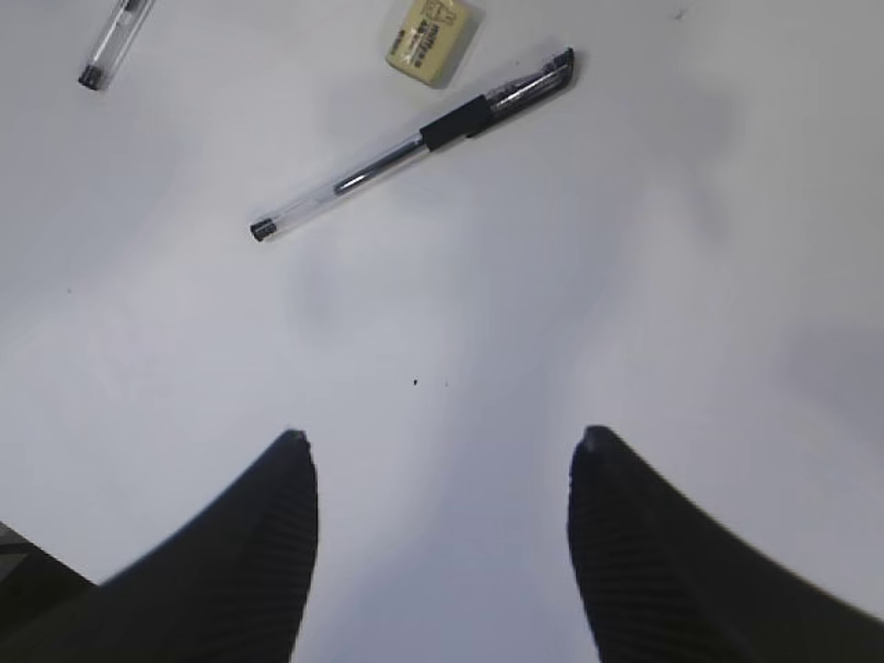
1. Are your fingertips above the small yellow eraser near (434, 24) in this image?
No.
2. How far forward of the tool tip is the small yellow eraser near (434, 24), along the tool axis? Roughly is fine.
Estimated 19 cm.
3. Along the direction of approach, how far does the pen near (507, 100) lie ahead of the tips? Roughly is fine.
18 cm or so.
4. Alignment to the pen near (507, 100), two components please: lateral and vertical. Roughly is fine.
Move the gripper 3 cm right and 4 cm up.
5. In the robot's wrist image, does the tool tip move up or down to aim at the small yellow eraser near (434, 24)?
Up.
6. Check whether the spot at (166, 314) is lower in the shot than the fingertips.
No.
